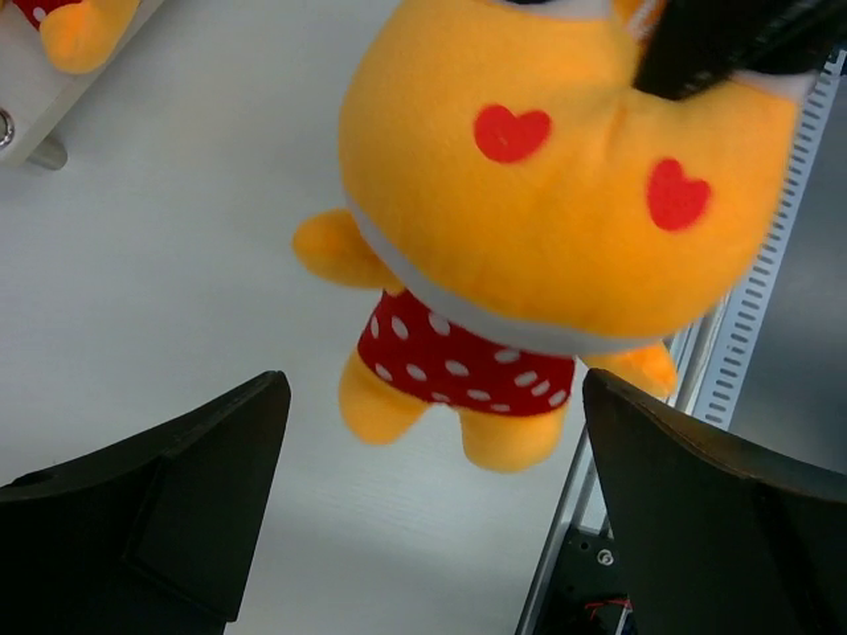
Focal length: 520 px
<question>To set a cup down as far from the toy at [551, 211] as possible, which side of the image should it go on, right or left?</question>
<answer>left</answer>
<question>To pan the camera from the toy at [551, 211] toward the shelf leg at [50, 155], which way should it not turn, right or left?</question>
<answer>right</answer>
